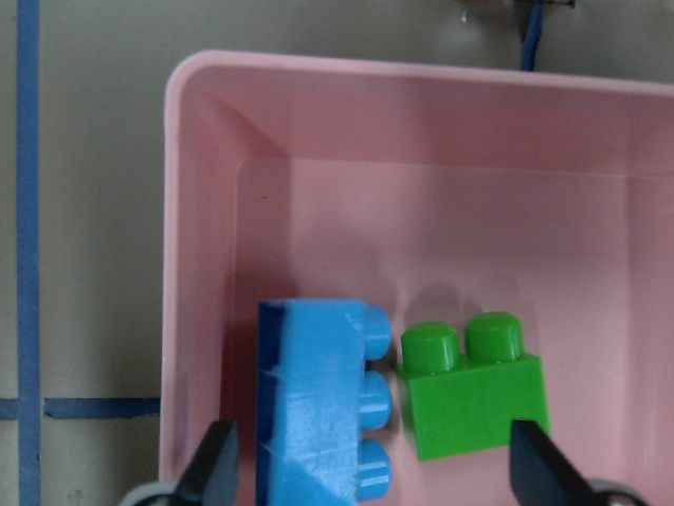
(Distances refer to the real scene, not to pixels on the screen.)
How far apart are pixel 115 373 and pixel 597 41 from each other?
30.6 cm

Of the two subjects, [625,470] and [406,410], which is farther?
[625,470]

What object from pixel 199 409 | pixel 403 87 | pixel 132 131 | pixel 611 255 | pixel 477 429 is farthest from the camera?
pixel 611 255

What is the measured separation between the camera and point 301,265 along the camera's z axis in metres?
0.247

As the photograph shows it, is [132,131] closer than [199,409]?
No

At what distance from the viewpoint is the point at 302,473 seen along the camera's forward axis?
0.633 feet

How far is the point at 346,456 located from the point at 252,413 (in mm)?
66

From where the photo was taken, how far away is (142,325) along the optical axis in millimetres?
244

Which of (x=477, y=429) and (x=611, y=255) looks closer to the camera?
(x=477, y=429)

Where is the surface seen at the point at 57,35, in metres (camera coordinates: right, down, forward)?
(-0.136, -0.106, 0.239)

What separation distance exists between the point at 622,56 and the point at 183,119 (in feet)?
0.802

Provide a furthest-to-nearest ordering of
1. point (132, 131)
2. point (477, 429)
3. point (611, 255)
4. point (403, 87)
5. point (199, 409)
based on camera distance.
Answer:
point (611, 255) > point (132, 131) > point (477, 429) > point (199, 409) > point (403, 87)

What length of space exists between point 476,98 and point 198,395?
0.140 meters

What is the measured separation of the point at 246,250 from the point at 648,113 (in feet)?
0.584

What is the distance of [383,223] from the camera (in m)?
0.252

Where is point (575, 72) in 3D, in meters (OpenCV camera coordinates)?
(0.129, -0.098, 0.264)

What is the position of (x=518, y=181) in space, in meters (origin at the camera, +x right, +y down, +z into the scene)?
(0.096, -0.038, 0.259)

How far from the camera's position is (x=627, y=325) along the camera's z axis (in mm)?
266

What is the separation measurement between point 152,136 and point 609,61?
0.245 m

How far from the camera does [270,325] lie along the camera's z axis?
20.8 centimetres

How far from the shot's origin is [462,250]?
0.256 meters

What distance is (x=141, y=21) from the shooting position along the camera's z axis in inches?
9.54

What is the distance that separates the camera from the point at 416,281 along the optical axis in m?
0.254
